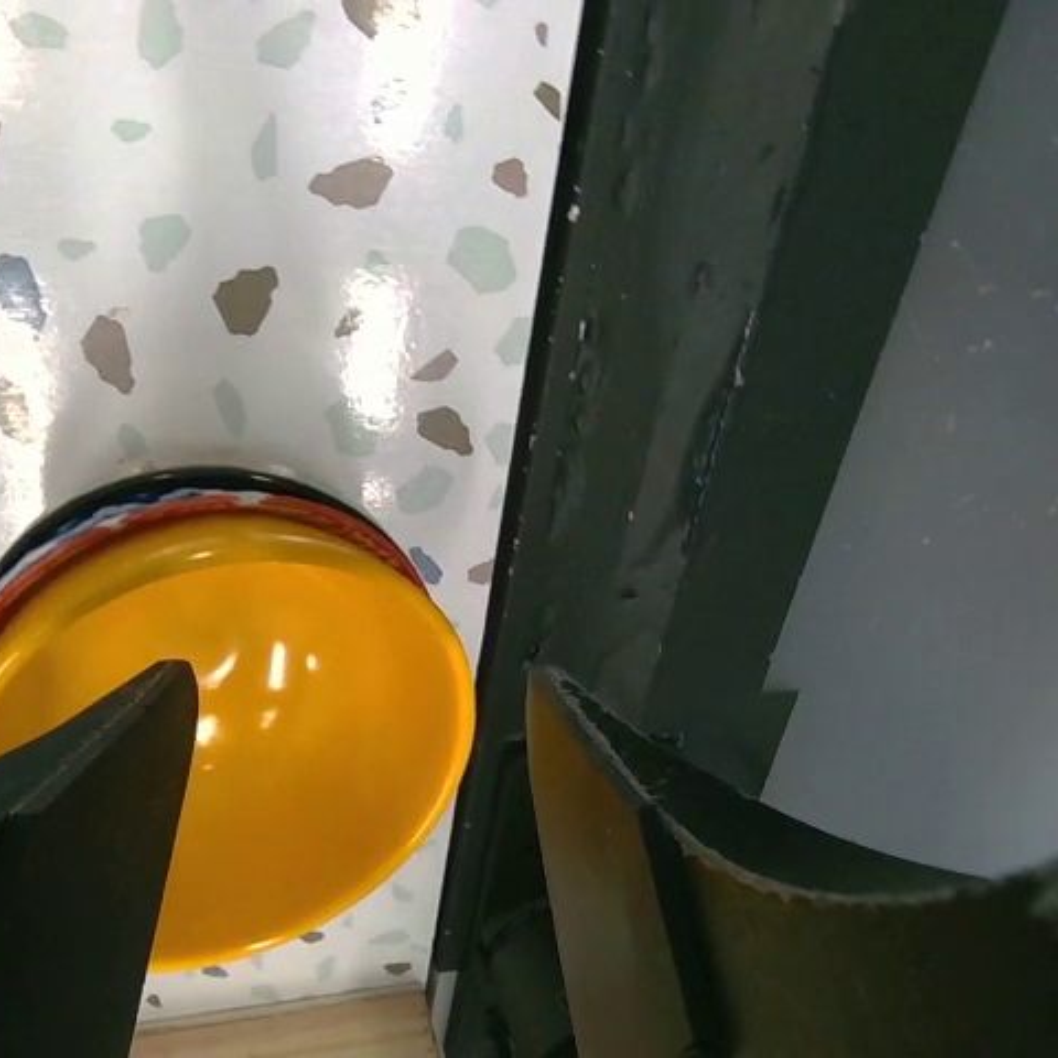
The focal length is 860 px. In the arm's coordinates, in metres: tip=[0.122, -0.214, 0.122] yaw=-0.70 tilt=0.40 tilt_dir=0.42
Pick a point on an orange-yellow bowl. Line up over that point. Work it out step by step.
Orange-yellow bowl: at (331, 666)
Going straight down, the gripper lands at: (302, 437)
Offset right in the image ≈ 0.002 m
Offset up in the image ≈ -0.047 m
Image right, in the arm's axes = (cos(yaw), sin(yaw)) = (cos(-0.70), sin(-0.70)) = (0.765, -0.644)
Image up, in the arm's axes = (-sin(yaw), cos(yaw)) = (0.644, 0.765)
Move = offset right × image right + offset up × image up = 0.002 × (0.765, -0.644) + (-0.047) × (0.644, 0.765) = (-0.029, -0.037) m
New position = tip + move = (0.122, -0.214) + (-0.029, -0.037) = (0.093, -0.251) m
Distance to move = √((-0.029)² + (-0.037)²) = 0.047 m
Lined up before moving (within 0.02 m)? 0.047 ≥ 0.02, so no
